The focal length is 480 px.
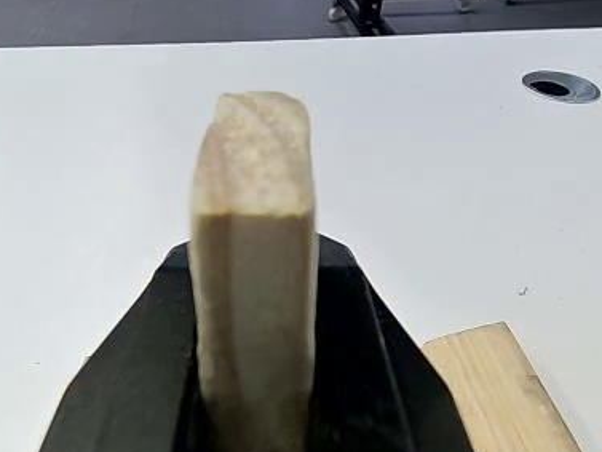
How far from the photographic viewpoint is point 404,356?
6.5cm

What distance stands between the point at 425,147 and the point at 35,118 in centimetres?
28.8

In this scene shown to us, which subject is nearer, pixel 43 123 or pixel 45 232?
pixel 45 232

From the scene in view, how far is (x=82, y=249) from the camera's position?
253mm

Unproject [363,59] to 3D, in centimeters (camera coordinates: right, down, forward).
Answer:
(5.8, -15.7, 45.4)

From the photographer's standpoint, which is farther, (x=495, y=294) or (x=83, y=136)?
(x=83, y=136)

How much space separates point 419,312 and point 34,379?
171mm

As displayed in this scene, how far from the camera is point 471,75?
43.3 cm

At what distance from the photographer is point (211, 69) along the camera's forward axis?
0.428m

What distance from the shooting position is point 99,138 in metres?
0.336

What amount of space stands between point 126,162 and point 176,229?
0.258ft

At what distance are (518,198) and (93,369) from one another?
292 mm

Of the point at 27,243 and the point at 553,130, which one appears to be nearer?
the point at 27,243

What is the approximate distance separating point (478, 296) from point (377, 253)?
0.053m

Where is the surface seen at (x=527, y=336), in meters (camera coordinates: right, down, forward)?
(0.101, 0.049, 0.227)

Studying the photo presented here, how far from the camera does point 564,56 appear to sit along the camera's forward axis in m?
0.470

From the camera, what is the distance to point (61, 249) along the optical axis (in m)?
0.253

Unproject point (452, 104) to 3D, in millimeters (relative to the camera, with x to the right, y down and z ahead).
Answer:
(121, -98, 393)

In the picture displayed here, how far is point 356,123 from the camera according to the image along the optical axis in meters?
0.366

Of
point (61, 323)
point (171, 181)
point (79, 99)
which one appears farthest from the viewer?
point (79, 99)

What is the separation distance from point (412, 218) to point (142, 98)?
0.237m

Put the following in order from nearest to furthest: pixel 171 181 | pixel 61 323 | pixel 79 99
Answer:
pixel 61 323 < pixel 171 181 < pixel 79 99

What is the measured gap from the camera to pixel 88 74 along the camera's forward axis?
41.0 centimetres
